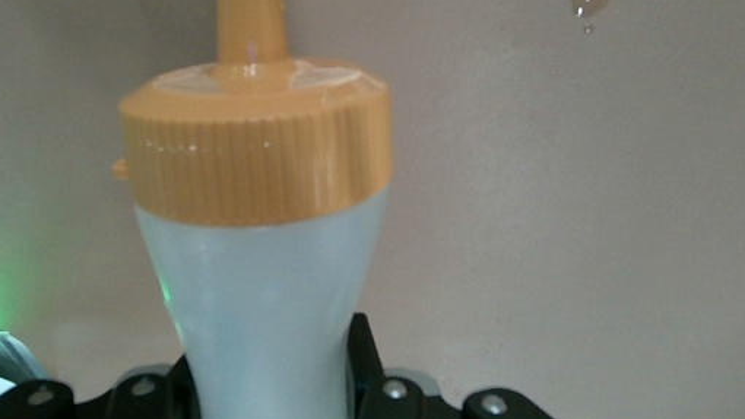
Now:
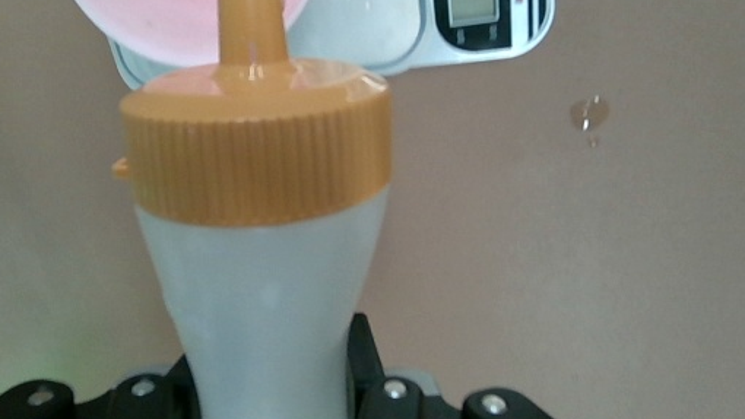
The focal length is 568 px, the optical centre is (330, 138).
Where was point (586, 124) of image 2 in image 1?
[581, 11]
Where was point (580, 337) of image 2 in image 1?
[545, 208]
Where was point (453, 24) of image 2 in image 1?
out of view
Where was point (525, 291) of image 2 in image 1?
[502, 167]
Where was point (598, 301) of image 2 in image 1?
[566, 176]
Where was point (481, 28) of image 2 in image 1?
out of view
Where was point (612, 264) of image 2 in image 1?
[585, 143]
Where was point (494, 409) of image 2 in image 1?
on the gripper
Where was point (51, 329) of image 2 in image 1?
[26, 209]
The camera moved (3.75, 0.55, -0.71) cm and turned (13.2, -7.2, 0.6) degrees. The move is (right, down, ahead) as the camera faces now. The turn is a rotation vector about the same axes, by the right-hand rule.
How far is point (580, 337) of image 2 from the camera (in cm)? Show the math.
Match in image 1: (545, 208)
Lens distortion: small
With the camera's turn undone = (545, 208) rotated by (-13.2, 7.2, -0.6) degrees = (649, 353)
Shift in x = 649 - 580 = 69 px
Pixels from centre = 649 - 330 = 319 px
Depth = (focal length * move right - pixels from centre * move ahead) / shift = (568 * 3.75 - 319 * (-0.71)) / 69 = (2130 - (-226.49)) / 69 = 2356.49 / 69 = 34.2 cm
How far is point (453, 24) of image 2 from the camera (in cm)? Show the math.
Match in image 1: out of view, so can't triangulate
Depth by eye: about 25.3 cm
